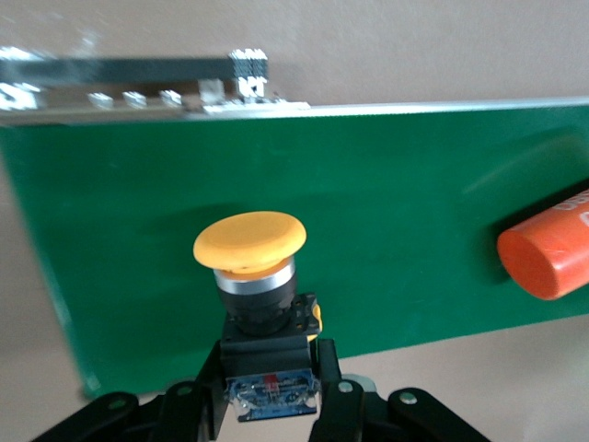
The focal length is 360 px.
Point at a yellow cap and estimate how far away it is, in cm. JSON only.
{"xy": [246, 243], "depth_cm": 11.1}
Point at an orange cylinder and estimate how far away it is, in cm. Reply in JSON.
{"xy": [543, 250], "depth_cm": 19.1}
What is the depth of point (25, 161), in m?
0.147
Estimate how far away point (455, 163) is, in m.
0.189
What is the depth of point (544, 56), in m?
0.252
